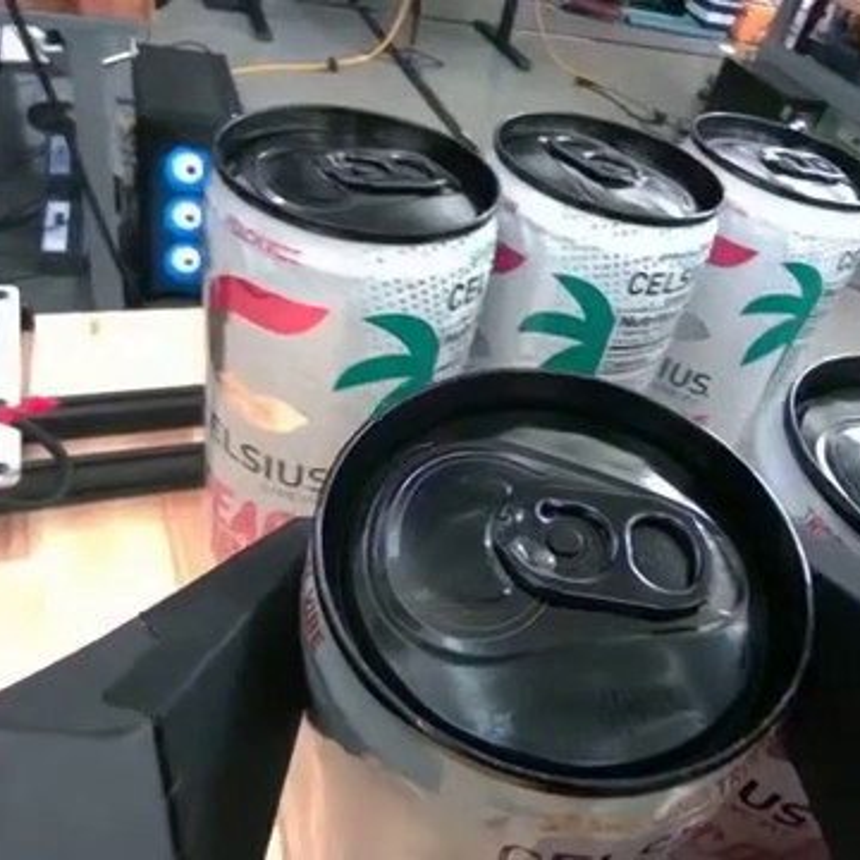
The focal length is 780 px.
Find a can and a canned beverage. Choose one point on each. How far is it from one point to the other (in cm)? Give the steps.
Can: at (560, 588), depth ≈ 8.0 cm
Canned beverage: at (352, 199), depth ≈ 14.0 cm
Difference across the image ≈ 6.5 cm
Depth difference = 14.0 − 8.0 = 6.0 cm
Total distance = √(difference across the image² + depth difference²) = √(6.5² + 6.0²) = 8.8 cm
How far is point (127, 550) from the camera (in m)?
0.427
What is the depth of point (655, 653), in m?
0.080
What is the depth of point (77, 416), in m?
0.475
